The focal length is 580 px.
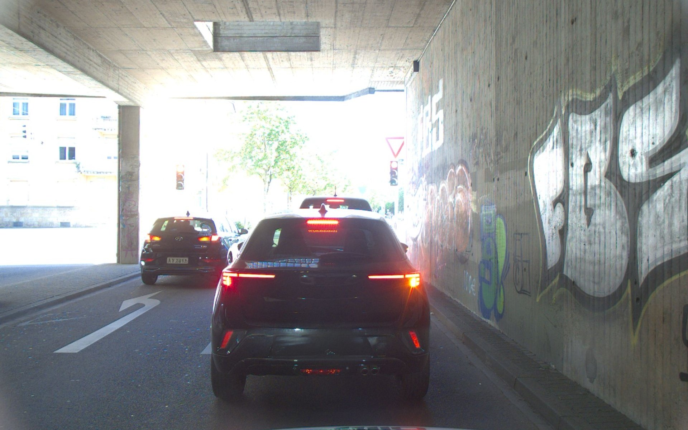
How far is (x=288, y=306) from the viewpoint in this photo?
4.31 meters

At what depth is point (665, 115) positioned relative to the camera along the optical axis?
383 cm

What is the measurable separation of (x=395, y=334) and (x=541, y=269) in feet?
7.47

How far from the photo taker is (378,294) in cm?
441

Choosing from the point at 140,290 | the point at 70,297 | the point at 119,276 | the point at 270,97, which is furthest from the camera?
the point at 270,97

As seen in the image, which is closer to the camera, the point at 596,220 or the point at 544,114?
the point at 596,220

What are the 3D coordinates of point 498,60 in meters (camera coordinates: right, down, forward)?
(1.91, -1.84, 7.39)

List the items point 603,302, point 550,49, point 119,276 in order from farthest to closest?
point 119,276
point 550,49
point 603,302

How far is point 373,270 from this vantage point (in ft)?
14.4

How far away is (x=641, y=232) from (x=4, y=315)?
7837 mm

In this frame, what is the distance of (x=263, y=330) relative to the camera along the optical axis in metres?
4.13

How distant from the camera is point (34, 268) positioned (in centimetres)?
1538

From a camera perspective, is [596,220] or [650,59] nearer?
[650,59]

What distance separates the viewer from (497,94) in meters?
7.47

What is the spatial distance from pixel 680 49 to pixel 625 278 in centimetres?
159

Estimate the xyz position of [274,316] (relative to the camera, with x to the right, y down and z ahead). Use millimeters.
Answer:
(-570, 754, 4376)

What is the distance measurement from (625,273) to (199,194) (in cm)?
5665

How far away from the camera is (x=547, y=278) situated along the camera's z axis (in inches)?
229

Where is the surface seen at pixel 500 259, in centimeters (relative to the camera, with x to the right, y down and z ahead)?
(191, 58, 732)

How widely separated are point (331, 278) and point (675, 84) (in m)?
2.58

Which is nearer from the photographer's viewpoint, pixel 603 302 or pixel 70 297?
pixel 603 302

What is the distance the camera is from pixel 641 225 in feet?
13.5

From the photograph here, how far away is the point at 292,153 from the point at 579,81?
51.7 meters
